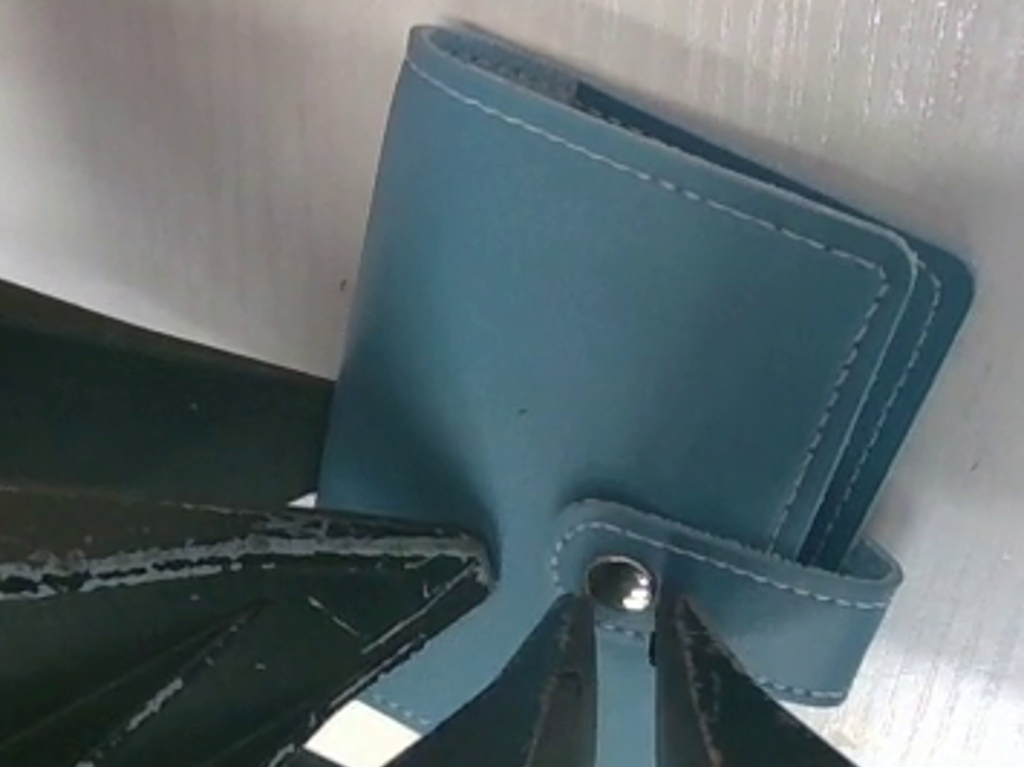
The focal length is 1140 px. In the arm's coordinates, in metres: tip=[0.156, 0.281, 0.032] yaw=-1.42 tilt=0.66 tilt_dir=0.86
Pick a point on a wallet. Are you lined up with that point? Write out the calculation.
Wallet: pixel (641, 361)
Spot straight below the gripper: (680, 566)
Gap right in the image ≈ -0.007 m
Gap up in the image ≈ 0.029 m
Image right, in the arm's axes = (cos(yaw), sin(yaw)) = (cos(-1.42), sin(-1.42)) = (0.150, -0.989)
Image up, in the arm's axes = (-sin(yaw), cos(yaw)) = (0.989, 0.150)
Move = gap right * image right + gap up * image up = -0.007 * (0.150, -0.989) + 0.029 * (0.989, 0.150) = (0.028, 0.011) m
New position = tip + move = (0.156, 0.281) + (0.028, 0.011) = (0.184, 0.292) m
Length of the move = sqrt(0.028^2 + 0.011^2) = 0.030 m
Lined up (within 0.02 m)? 0.030 >= 0.02, so no
